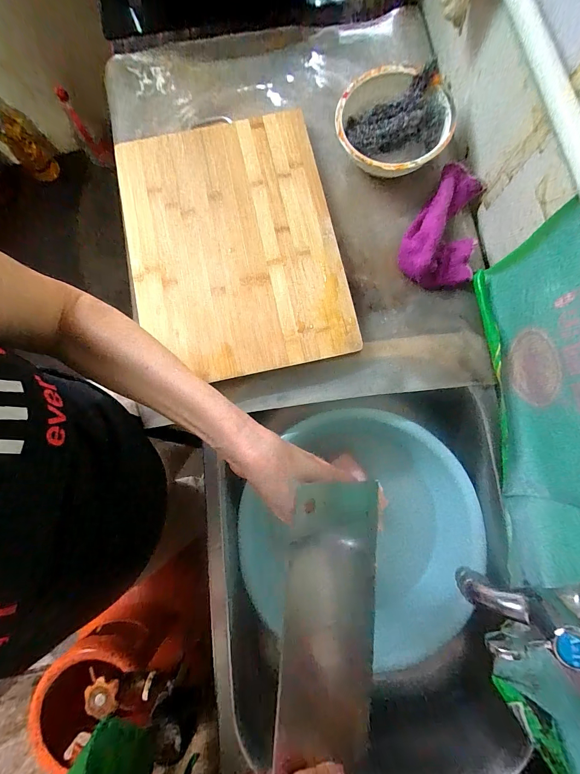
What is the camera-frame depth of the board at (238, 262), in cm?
44.4
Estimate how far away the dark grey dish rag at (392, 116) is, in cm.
45.8
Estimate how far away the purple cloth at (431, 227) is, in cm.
44.2
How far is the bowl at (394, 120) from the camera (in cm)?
45.6
